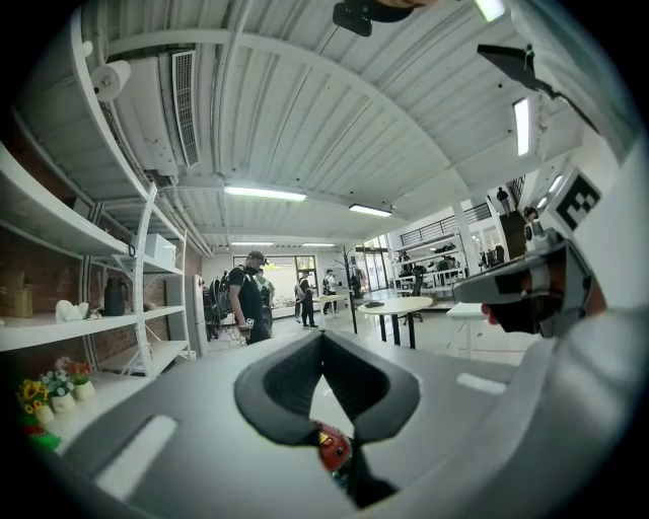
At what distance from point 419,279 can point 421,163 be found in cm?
225.8

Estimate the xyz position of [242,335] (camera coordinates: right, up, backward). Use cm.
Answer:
(-73.1, -67.1, -119.4)

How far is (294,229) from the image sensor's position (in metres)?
4.167

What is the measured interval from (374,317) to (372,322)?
0.495 meters

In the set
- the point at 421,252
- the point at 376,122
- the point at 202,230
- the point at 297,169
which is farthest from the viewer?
the point at 421,252

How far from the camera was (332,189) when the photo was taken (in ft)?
8.486

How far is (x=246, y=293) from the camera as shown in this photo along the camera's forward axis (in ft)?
4.461

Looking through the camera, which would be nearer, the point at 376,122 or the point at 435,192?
the point at 376,122

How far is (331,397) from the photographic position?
3.701 ft

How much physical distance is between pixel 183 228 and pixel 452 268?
221.62 inches

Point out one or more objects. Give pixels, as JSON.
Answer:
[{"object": "red canister", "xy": [332, 446]}]

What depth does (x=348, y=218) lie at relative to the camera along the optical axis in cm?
389.3

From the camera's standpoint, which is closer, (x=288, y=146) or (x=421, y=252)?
(x=288, y=146)

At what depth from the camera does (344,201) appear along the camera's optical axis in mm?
2857

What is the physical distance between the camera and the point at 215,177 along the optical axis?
53.70 inches

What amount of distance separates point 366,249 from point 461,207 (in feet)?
10.038

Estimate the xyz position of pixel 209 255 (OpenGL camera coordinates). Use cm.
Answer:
(-342.4, 12.5, -392.4)

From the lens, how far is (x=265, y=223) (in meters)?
3.561
